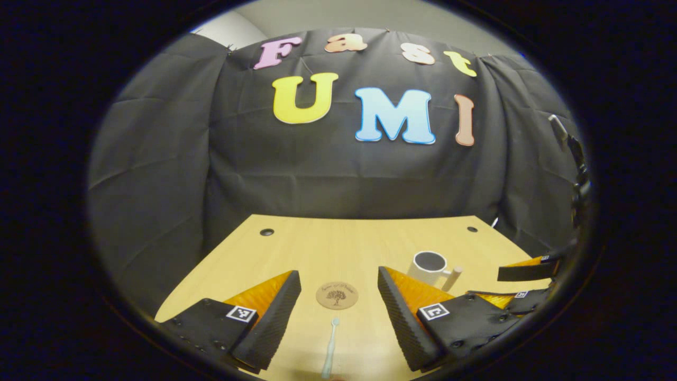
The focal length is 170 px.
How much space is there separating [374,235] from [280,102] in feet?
2.580

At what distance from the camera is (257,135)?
71.6cm

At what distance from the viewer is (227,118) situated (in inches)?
27.12

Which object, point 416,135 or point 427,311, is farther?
point 416,135

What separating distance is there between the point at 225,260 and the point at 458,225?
3.042ft

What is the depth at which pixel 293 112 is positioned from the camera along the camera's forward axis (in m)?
0.672

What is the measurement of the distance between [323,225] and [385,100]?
67.6cm

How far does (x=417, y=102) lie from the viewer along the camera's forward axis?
2.039 feet

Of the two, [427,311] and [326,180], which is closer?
[427,311]

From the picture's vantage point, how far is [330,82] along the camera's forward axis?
24.66 inches

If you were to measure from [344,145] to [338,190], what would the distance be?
0.227 meters

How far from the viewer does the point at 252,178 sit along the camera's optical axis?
0.771 meters

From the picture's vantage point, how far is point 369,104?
63.8cm

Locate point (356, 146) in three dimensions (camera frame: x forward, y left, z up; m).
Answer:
(0.709, -0.068, 0.238)

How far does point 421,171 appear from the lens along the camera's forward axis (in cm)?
72.3

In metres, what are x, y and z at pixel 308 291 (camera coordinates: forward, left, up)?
(0.326, 0.077, -0.254)
